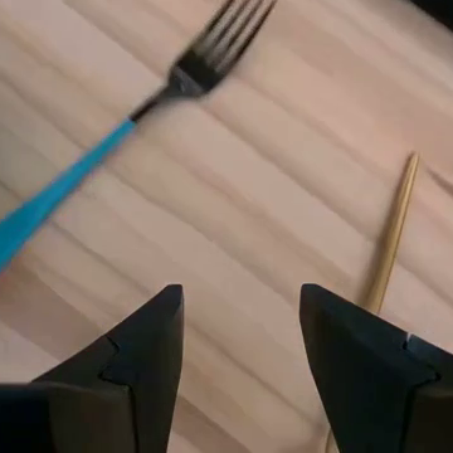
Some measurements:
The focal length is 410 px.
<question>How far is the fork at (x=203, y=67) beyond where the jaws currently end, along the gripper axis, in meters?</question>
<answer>~0.135 meters.</answer>
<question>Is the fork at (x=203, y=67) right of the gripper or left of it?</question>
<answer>Left.</answer>
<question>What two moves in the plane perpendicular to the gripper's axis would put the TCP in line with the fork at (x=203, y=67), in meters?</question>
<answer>Left by 0.014 meters, up by 0.060 meters.</answer>
